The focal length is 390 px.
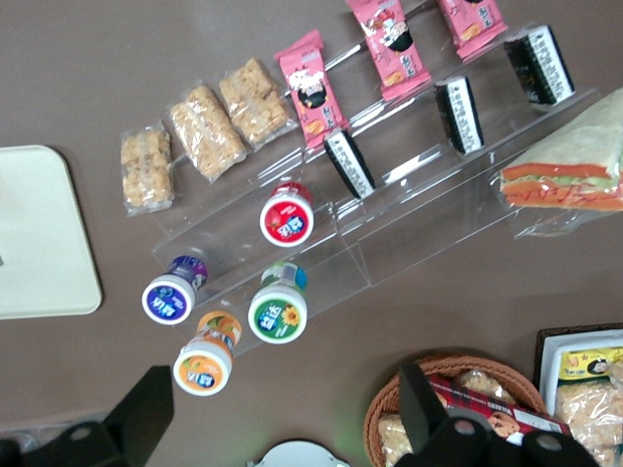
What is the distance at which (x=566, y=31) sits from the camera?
1.596 feet

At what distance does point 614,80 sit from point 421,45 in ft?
0.85

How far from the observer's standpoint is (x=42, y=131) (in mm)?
544

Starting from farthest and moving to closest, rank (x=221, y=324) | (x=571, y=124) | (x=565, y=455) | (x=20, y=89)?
(x=20, y=89), (x=221, y=324), (x=571, y=124), (x=565, y=455)

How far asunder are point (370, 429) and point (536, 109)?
54.4cm

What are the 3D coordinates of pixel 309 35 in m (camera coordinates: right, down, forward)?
(-0.002, -0.233, 0.454)

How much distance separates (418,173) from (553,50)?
21.7 centimetres

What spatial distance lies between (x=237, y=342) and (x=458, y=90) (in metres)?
0.36

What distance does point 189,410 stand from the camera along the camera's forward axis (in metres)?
0.69

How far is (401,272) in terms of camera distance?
1.957 feet

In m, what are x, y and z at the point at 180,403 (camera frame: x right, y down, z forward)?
(-0.233, 0.302, 0.684)

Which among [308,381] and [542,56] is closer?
[542,56]

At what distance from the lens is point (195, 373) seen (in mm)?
382

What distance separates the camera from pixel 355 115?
52.4 centimetres

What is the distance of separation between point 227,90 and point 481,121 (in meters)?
0.34

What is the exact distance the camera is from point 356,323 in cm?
62.6

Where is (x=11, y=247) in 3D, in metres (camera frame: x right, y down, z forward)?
(-0.465, 0.022, 0.597)

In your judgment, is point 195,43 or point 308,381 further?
point 308,381

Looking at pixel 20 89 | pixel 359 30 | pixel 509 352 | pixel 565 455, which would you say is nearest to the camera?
pixel 565 455

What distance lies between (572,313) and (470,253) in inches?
7.94

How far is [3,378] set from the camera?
26.52 inches

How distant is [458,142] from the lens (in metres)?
0.40

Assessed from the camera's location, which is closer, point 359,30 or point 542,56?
point 542,56
